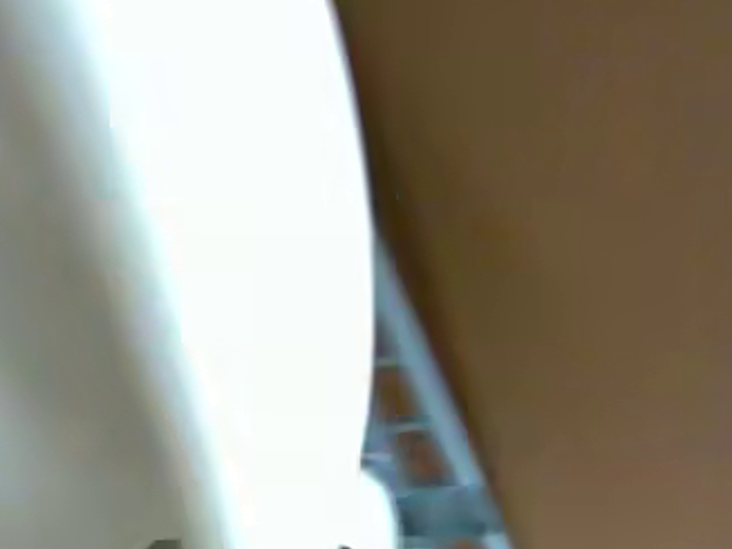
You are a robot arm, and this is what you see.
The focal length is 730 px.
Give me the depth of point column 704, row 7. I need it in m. 0.484 meters
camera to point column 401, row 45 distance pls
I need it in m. 0.571 meters
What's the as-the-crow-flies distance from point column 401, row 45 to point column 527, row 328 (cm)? 23.5 centimeters
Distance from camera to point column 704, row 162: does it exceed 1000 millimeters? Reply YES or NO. NO
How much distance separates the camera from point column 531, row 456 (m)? 0.601 meters
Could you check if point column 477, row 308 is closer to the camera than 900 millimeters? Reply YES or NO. YES
